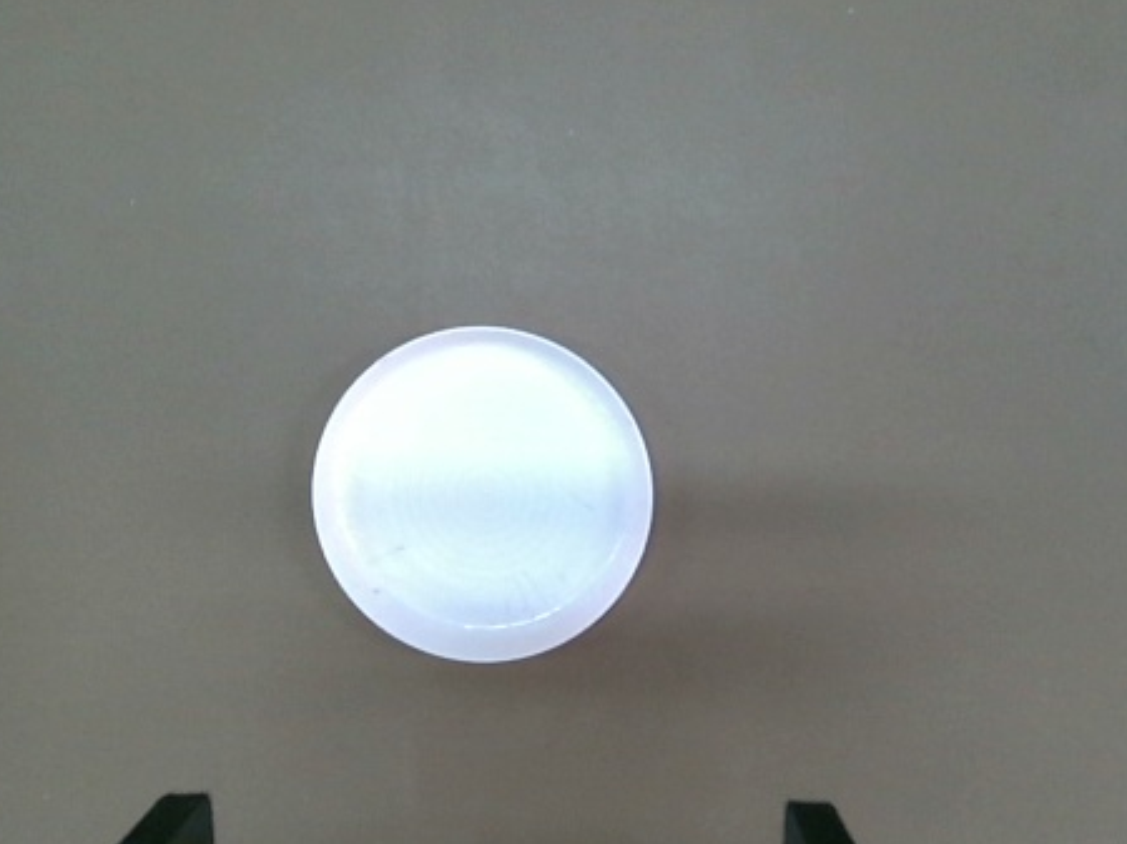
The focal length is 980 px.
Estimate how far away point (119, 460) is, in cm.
54.5
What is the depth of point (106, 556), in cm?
55.2
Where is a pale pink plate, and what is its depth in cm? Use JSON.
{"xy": [483, 491], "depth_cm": 54.1}
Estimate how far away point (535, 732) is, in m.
0.57
